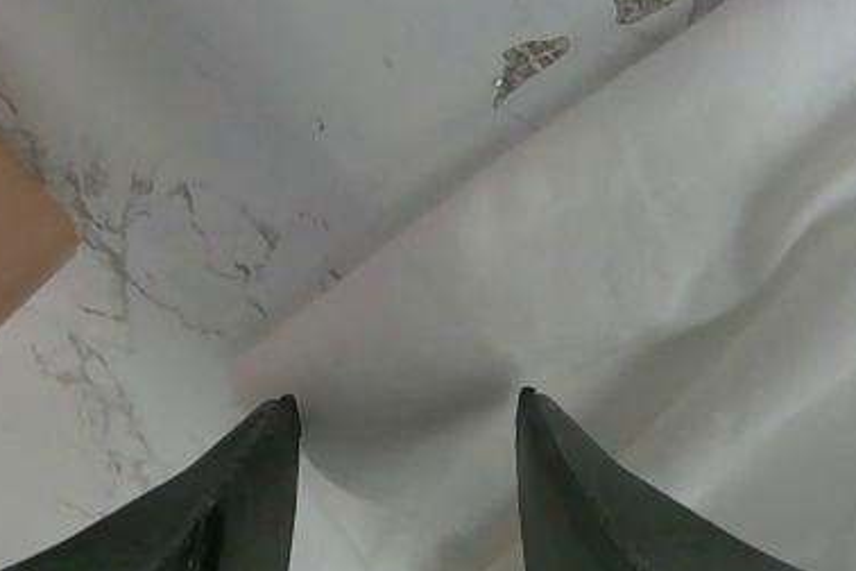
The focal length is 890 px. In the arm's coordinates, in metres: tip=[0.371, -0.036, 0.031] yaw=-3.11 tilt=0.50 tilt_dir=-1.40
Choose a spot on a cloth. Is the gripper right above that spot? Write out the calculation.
Cloth: pixel (811, 263)
Spot straight below the gripper: (411, 379)
Offset right in the picture: about 0.068 m
Offset up in the picture: about 0.024 m
Picture right, in the arm's axes = (cos(yaw), sin(yaw)) = (cos(-3.11), sin(-3.11)) = (-1.000, -0.032)
Picture up, in the arm's axes = (-sin(yaw), cos(yaw)) = (0.032, -1.000)
Move = offset right * picture right + offset up * picture up = 0.068 * (-1.000, -0.032) + 0.024 * (0.032, -1.000) = (-0.067, -0.026) m
Target = tip + move = (0.371, -0.036) + (-0.067, -0.026) = (0.304, -0.062) m
Length of the move = sqrt((-0.067)^2 + (-0.026)^2) = 0.072 m
Lined up (within 0.02 m)? 0.072 >= 0.02, so no
